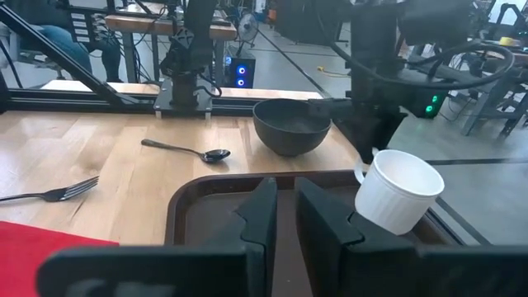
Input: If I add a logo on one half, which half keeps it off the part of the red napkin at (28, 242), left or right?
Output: Right
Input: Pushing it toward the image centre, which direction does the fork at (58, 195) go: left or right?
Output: Right
